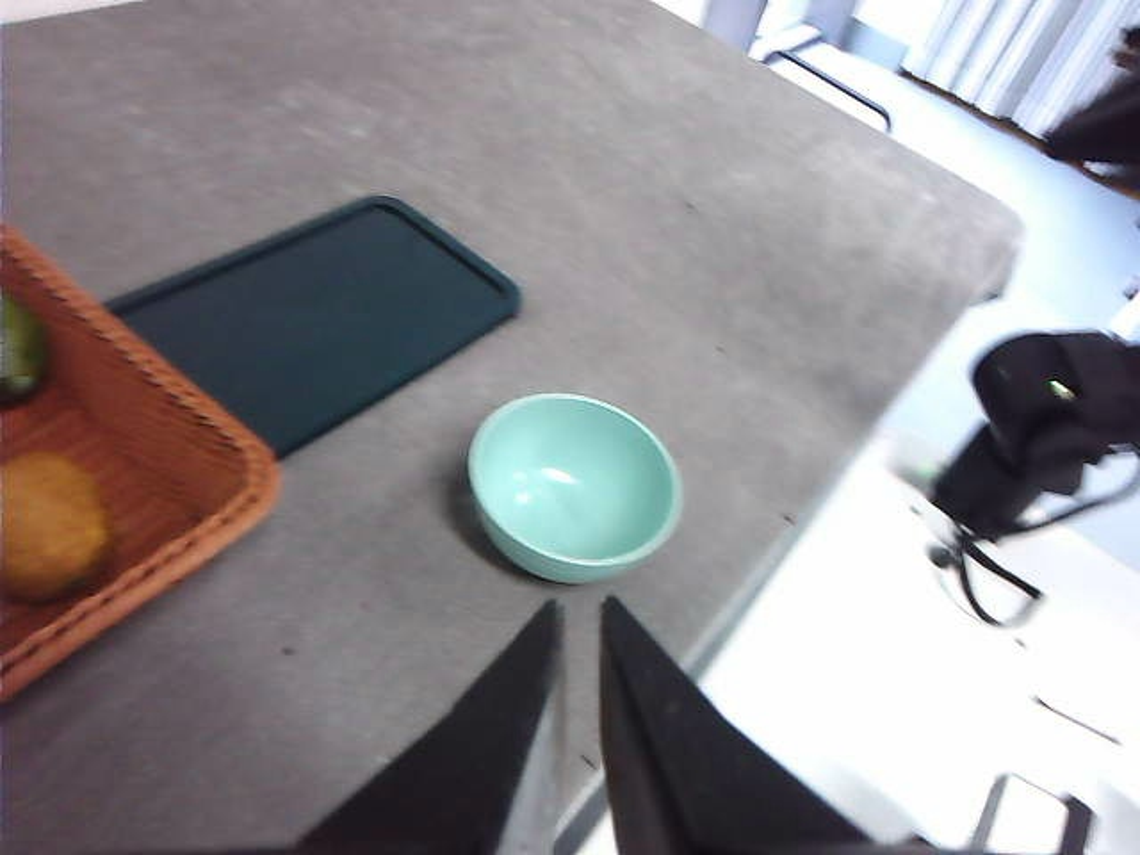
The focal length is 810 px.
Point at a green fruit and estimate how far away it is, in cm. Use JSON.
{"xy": [25, 339], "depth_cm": 42.8}
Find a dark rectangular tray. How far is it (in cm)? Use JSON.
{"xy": [298, 328], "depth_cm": 54.7}
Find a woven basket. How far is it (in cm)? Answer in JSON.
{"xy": [184, 472], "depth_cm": 42.4}
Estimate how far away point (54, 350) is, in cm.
45.2
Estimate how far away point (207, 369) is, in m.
0.505
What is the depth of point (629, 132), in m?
0.839
